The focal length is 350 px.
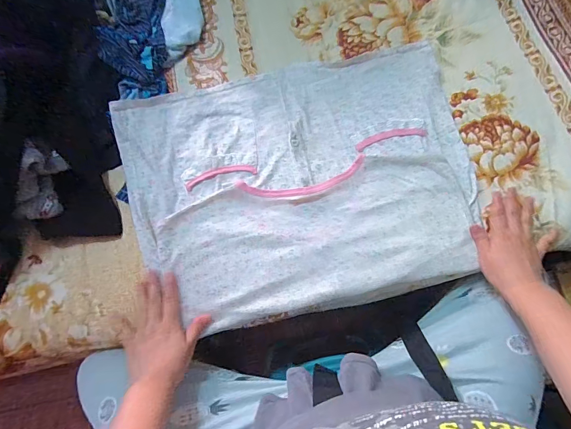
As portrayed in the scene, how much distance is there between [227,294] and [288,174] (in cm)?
20.1

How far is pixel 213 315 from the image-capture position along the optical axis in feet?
1.698

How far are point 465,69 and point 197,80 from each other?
46.0cm

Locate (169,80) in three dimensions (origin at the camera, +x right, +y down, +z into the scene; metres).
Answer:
(-0.199, -0.233, 0.631)

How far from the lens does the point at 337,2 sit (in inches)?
25.98

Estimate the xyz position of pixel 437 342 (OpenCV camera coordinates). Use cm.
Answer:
(21.3, 17.8, 48.4)

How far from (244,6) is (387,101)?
329mm

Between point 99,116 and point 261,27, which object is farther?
point 261,27

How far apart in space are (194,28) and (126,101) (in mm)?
182

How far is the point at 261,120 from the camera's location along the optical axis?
58.7 centimetres

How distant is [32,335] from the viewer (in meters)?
0.525

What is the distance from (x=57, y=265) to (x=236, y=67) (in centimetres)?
42.8

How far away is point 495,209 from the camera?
503mm

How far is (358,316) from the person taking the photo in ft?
2.687

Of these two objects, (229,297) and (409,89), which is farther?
(409,89)

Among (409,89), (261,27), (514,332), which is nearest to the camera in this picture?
(514,332)

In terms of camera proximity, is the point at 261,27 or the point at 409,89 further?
the point at 261,27

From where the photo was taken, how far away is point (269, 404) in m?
0.441

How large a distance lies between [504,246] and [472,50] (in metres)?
0.355

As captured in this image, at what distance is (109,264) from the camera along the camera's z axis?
1.786ft

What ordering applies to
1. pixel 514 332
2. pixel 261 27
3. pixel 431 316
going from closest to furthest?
pixel 514 332 → pixel 431 316 → pixel 261 27

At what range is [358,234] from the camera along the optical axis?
0.515 meters

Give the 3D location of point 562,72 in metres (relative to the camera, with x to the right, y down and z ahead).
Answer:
(0.451, -0.230, 0.551)
